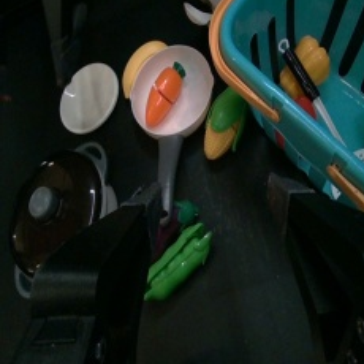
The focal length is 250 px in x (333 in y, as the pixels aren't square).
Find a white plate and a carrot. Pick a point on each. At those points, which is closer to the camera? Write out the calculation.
White plate: pixel (89, 99), depth ≈ 40.8 cm
Carrot: pixel (165, 86), depth ≈ 35.2 cm
Comparison: 35.2 < 40.8
Closer to the camera: carrot
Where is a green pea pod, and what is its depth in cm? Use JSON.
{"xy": [178, 252], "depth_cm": 28.2}
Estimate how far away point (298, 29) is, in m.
0.318
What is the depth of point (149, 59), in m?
0.370
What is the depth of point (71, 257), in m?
0.078
